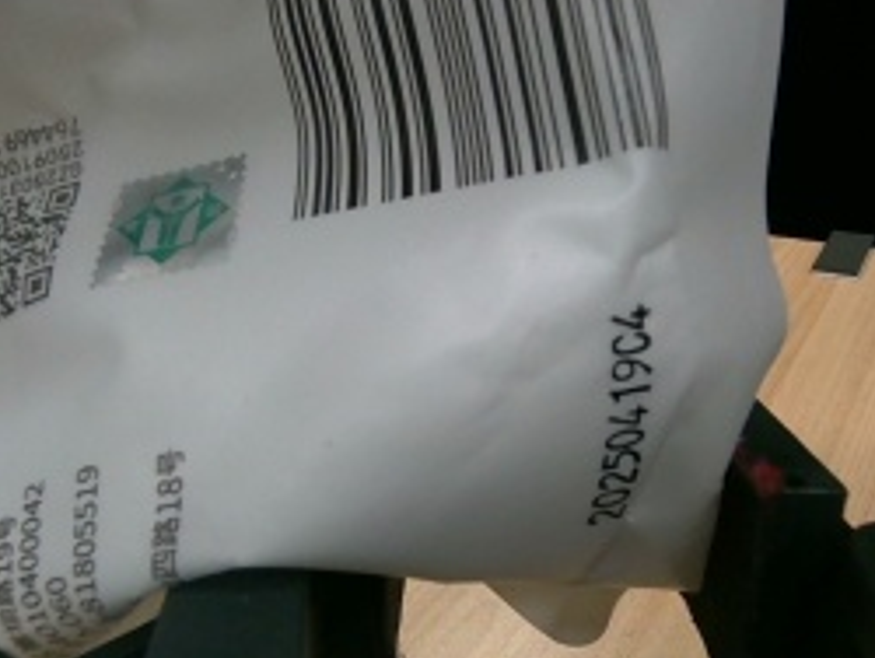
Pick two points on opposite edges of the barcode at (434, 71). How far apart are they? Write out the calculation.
True size ≈ 3.2 cm
Edges: (290, 90), (654, 43)
Apparent size = √((654 − 290)² + (90 − 43)²) = 367 px
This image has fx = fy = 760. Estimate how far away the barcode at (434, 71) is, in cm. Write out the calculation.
Depth = focal length × true size ÷ apparent size = 760 × 3.2 ÷ 367 = 6.6 cm
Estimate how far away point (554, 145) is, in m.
0.062
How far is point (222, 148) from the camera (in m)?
0.072
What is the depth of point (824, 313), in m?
0.326
